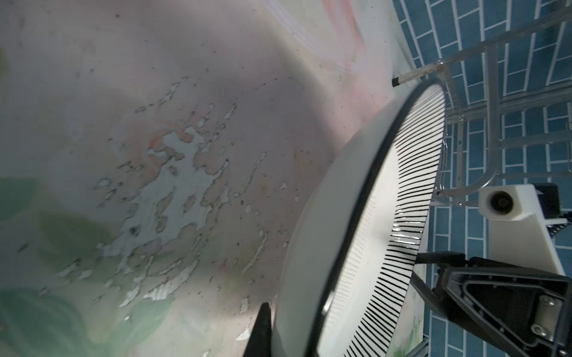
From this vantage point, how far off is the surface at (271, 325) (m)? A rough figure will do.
0.08 m
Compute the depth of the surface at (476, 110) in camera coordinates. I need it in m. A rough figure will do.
0.67 m
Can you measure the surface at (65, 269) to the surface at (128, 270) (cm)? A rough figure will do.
3 cm
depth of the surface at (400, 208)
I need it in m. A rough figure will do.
0.18 m
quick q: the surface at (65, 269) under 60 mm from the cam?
nope
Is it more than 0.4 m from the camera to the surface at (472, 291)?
nope
